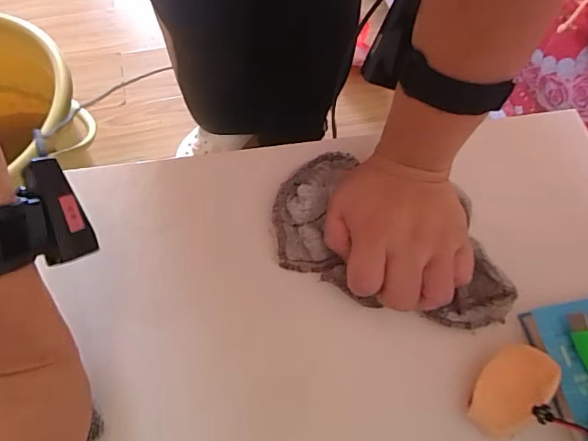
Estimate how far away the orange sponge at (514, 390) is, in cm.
29.7
